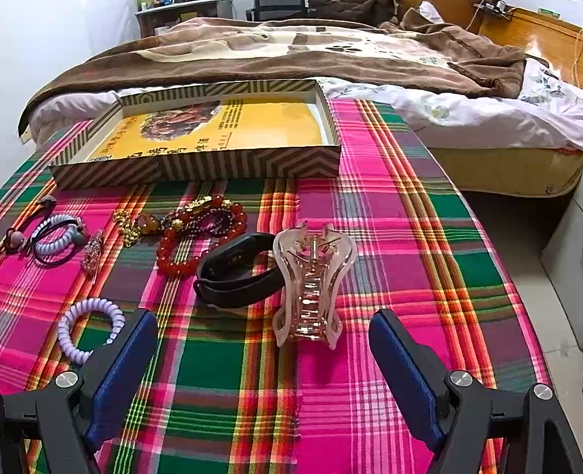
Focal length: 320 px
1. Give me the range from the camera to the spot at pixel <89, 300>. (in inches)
7 in.
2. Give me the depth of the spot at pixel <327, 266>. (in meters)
0.17 m.
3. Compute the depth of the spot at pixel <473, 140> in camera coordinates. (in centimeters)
68 cm.
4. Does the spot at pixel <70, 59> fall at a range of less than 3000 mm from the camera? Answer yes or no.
Yes.
